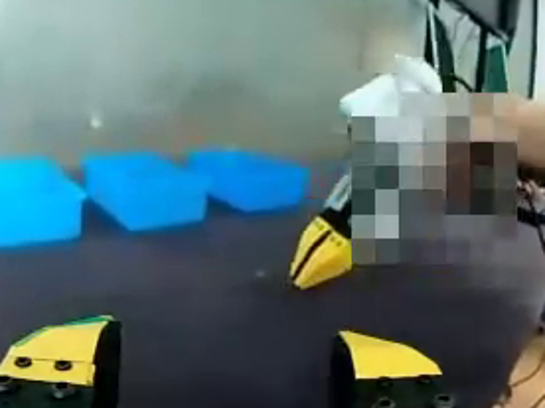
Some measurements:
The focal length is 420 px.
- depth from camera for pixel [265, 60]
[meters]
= 0.941
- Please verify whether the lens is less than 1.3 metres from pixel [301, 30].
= Yes
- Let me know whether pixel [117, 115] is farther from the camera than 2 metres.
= No
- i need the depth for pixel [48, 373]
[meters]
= 0.079
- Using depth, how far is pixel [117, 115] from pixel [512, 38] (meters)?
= 1.180
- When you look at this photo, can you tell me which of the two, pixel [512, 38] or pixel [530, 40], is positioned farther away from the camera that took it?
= pixel [530, 40]
